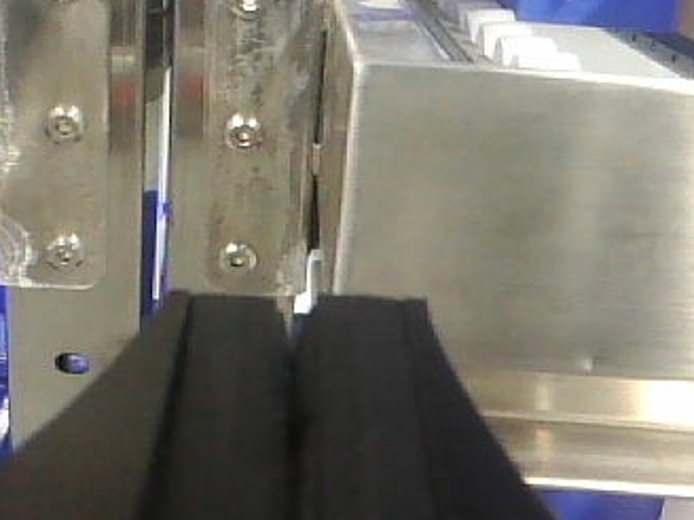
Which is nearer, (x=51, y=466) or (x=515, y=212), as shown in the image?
(x=51, y=466)

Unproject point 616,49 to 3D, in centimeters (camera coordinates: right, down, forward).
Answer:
(10.7, -8.4, 41.9)

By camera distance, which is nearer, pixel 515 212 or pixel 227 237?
pixel 515 212

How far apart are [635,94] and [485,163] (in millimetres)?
34

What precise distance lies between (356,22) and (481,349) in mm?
92

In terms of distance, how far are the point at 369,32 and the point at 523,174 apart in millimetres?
54

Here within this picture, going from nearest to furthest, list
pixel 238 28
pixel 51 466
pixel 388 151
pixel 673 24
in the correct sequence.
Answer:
1. pixel 51 466
2. pixel 388 151
3. pixel 238 28
4. pixel 673 24

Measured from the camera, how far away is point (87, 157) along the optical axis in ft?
1.140

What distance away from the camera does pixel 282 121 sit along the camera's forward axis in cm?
34.7

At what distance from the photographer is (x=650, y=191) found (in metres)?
0.231

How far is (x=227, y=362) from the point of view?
10.3 cm

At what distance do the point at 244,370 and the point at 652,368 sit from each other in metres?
0.166

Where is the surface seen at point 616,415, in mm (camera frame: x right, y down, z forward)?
(65, 37, 267)

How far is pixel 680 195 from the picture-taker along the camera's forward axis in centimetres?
23.2

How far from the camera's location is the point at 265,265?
371 millimetres

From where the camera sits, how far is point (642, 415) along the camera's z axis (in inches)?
10.56

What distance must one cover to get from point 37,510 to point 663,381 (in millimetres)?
205

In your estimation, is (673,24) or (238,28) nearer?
(238,28)

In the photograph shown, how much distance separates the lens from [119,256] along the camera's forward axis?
0.372 m

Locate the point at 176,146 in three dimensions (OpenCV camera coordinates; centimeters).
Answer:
(-5.8, -3.8, 35.2)

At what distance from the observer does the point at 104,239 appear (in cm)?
36.7

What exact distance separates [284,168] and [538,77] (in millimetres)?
148

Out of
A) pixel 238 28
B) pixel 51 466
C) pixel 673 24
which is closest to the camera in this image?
pixel 51 466
